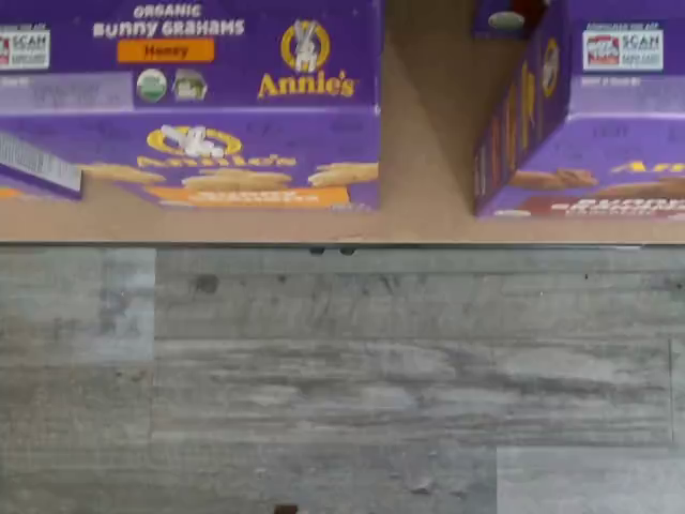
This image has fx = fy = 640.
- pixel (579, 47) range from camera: 206 millimetres
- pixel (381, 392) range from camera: 467 millimetres
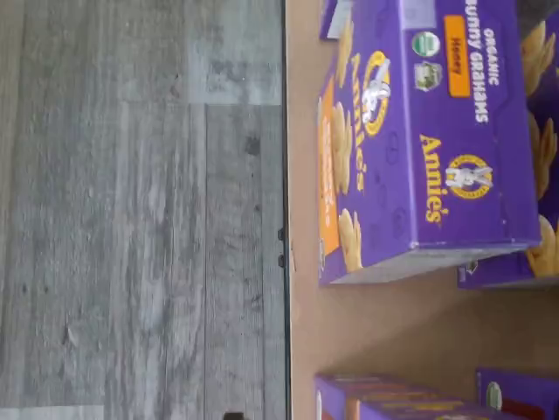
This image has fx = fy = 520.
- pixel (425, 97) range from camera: 189 millimetres
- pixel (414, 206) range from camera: 181 millimetres
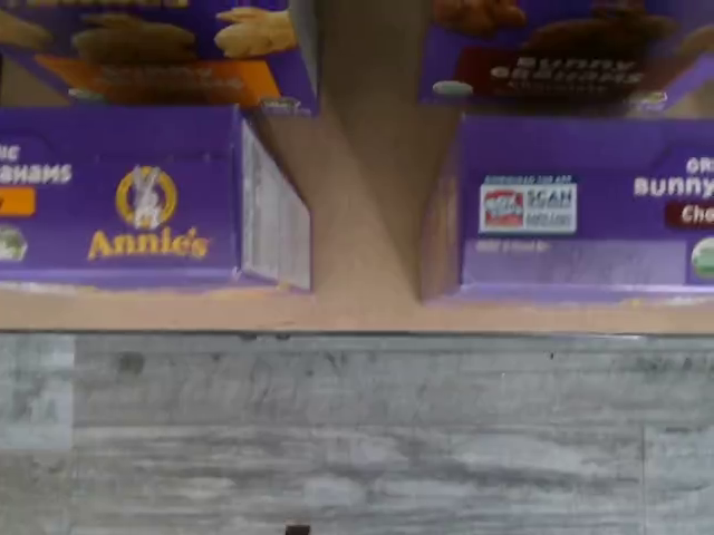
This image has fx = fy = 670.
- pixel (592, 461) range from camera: 437 millimetres
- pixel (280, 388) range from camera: 445 millimetres
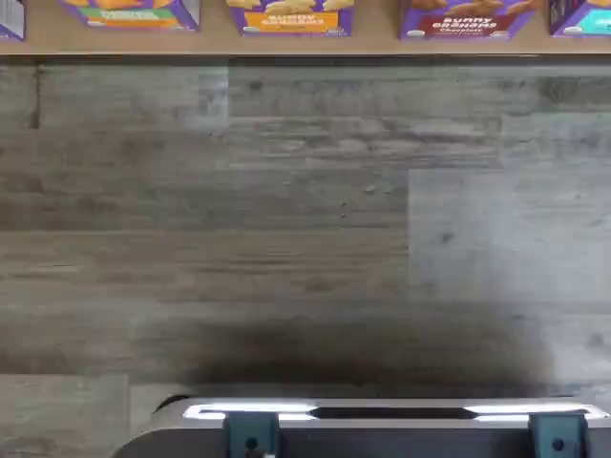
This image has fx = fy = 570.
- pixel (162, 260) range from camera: 800 millimetres
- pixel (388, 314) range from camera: 793 millimetres
